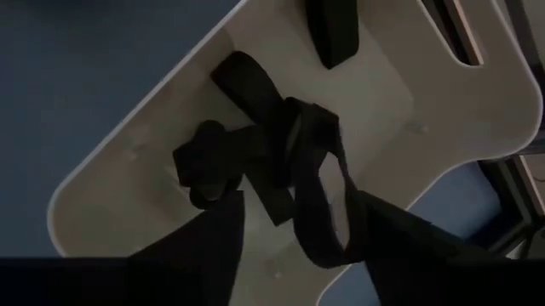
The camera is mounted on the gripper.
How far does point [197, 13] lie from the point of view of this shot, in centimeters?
Looks like 16.4 cm.

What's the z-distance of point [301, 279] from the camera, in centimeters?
About 17.0 cm from the camera.

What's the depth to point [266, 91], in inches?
Looks like 6.2 in.

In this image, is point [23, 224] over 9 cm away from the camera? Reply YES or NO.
YES

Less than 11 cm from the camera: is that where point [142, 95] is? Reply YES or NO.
NO

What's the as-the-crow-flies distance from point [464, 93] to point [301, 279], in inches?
Approximately 5.7 in.

